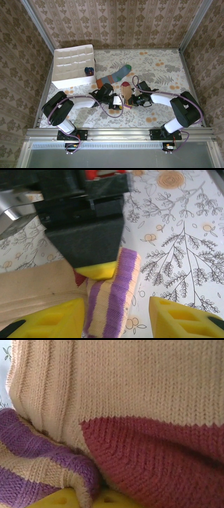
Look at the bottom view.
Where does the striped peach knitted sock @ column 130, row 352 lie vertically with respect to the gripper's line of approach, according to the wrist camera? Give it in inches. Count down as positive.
-2.2

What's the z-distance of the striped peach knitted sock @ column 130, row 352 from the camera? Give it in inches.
2.8

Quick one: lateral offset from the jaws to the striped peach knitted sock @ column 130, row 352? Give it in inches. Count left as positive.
-0.5

